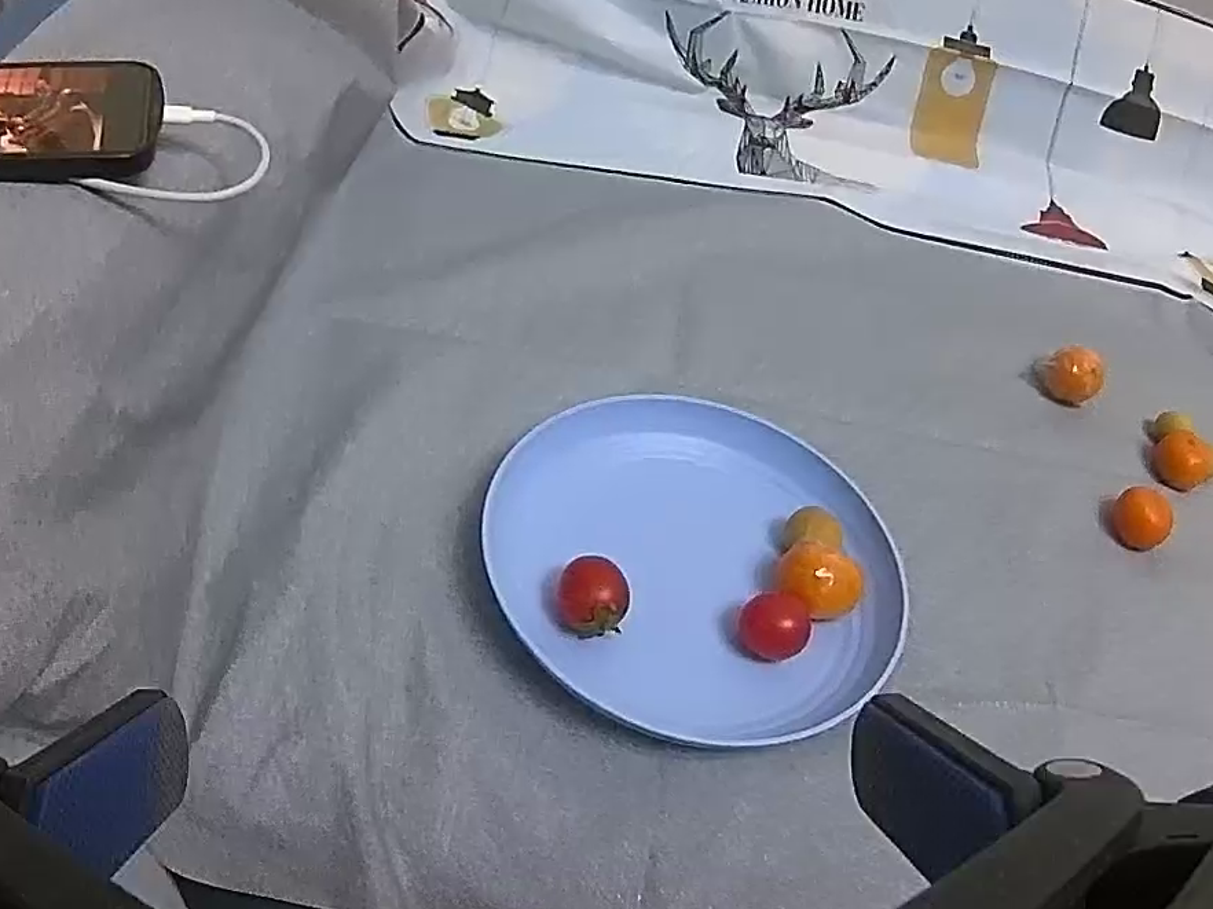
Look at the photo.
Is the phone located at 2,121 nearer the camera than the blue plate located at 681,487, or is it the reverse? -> From the camera's viewpoint, the closer of the phone located at 2,121 and the blue plate located at 681,487 is the phone.
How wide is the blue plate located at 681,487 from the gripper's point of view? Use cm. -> The blue plate located at 681,487 has a width of 19.4 centimeters.
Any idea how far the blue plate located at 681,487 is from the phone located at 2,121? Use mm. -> The phone located at 2,121 lies at a distance from the blue plate located at 681,487 of about 342 millimeters.
